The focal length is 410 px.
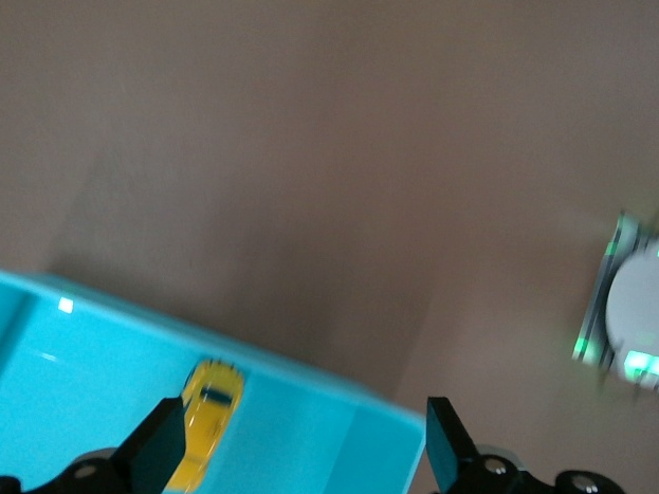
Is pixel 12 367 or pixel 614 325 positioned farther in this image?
pixel 614 325

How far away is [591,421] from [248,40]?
592mm

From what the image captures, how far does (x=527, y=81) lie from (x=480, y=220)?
0.17m

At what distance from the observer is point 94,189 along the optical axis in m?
0.32

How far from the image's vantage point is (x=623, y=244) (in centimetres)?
52.7

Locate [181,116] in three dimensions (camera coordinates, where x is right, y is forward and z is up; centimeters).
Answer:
(-12.3, 34.1, 10.8)

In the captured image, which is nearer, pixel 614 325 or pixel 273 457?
pixel 273 457

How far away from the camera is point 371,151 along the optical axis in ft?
1.31

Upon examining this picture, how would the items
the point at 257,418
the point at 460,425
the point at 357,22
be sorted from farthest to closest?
the point at 357,22
the point at 257,418
the point at 460,425

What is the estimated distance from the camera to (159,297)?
13.25 inches

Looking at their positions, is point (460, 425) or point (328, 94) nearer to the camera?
point (460, 425)

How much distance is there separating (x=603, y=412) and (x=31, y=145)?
2.229 feet

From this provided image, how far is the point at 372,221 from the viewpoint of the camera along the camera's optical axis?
0.40 m

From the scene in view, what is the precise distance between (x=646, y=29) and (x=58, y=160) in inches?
27.34

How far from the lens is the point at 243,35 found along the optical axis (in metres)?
0.36

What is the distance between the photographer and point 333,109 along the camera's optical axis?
0.39 m

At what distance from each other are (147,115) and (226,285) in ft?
0.50

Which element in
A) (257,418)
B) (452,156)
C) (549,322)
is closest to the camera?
(257,418)

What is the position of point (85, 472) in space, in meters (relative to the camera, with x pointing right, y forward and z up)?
(-0.061, 0.102, -0.057)

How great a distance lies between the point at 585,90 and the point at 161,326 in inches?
21.26

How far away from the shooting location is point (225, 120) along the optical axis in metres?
0.35

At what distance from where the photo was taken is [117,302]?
31.3 centimetres

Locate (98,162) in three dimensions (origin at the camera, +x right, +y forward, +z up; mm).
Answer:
(-181, 321, 66)
